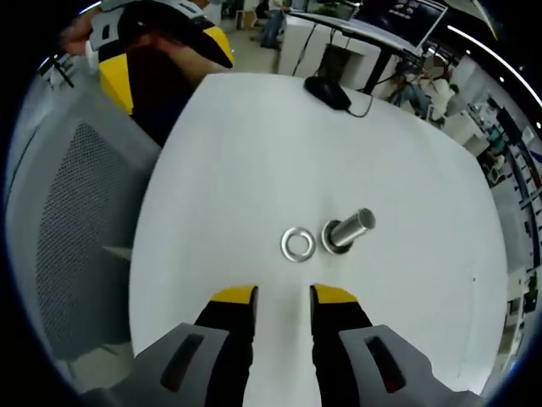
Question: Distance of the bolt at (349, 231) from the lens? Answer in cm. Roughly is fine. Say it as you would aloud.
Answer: Fourteen centimetres.

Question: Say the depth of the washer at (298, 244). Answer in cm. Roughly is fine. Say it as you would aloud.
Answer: Eighteen centimetres.

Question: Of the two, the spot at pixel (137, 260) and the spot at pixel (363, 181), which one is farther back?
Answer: The spot at pixel (363, 181).

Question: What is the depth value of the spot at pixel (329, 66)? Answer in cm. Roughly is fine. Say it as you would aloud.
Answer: One hundred sixty-seven centimetres.

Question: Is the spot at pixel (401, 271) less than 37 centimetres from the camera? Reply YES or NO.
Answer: YES.

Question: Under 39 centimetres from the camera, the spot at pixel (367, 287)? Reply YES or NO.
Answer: YES.

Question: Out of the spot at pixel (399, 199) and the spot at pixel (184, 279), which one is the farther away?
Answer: The spot at pixel (399, 199).

